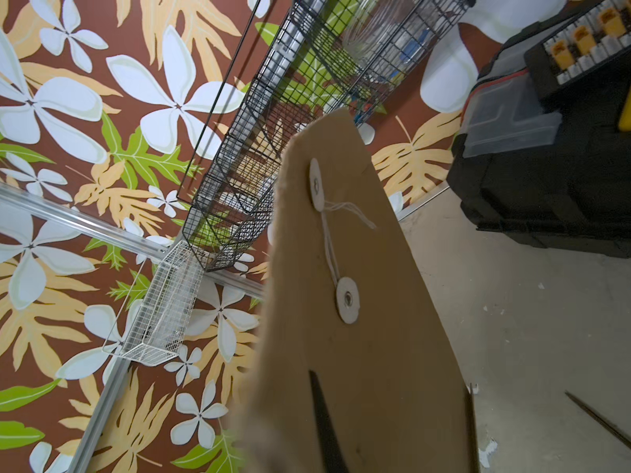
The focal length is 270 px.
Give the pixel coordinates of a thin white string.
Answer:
[329,246]

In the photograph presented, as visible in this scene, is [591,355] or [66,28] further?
[66,28]

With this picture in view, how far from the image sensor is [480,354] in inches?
15.34

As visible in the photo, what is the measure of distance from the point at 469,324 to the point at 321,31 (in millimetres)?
457

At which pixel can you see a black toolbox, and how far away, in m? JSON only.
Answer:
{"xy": [575, 184], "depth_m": 0.230}

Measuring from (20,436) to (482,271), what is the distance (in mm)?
880

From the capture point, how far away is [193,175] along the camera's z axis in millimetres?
576

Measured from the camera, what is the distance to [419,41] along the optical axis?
291 mm

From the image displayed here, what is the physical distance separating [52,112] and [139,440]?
670 mm

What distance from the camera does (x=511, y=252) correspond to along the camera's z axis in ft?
1.343

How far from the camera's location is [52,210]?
0.646 m

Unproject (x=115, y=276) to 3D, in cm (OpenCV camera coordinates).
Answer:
(-55.4, 10.2, 69.3)

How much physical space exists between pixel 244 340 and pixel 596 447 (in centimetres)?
77.5

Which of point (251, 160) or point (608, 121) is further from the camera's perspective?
point (251, 160)

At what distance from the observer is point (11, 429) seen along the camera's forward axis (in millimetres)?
465

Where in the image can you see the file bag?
(362,368)

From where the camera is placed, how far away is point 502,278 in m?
0.405

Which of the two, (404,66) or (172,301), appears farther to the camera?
(172,301)

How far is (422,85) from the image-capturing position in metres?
0.447

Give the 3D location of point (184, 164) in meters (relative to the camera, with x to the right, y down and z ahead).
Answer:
(-0.286, -0.146, 0.557)
